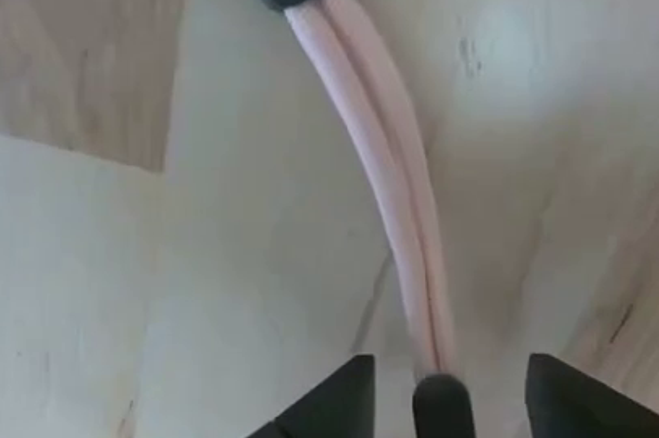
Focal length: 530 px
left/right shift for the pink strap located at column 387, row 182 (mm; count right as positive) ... -13
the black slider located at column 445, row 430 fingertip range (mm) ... 12
